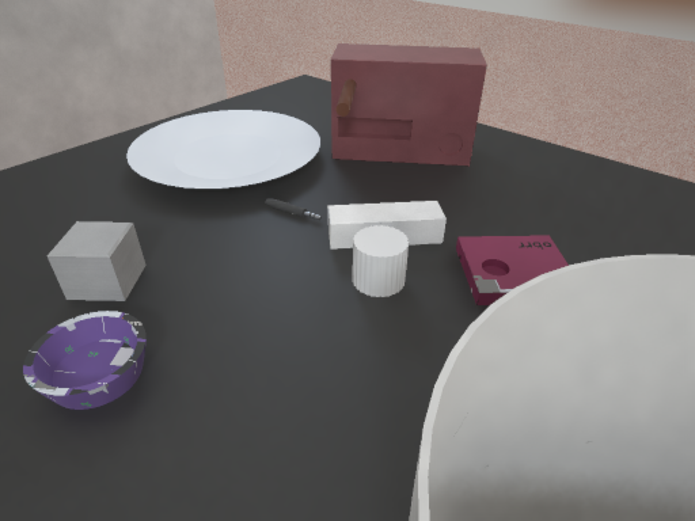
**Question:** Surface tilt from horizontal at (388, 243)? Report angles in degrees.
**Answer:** 0

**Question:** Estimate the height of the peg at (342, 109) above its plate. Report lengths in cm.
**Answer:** 6

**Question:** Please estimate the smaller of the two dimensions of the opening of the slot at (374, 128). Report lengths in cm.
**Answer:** 2

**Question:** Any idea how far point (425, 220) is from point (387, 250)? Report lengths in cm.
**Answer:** 6

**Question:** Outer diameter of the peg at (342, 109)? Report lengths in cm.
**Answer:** 1

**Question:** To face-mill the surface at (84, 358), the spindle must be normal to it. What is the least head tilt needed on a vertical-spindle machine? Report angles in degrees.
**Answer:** 0

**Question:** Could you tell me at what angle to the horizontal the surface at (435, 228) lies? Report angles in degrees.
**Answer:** 90

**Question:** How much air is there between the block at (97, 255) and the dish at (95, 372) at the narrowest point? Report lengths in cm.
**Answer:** 3

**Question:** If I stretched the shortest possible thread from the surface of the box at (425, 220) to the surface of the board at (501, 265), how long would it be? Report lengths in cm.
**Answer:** 1

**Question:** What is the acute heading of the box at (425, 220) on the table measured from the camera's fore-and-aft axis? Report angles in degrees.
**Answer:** 84

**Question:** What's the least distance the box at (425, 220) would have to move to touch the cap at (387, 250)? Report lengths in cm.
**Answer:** 2

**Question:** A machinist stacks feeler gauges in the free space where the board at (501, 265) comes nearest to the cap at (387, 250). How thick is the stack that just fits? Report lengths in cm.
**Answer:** 4

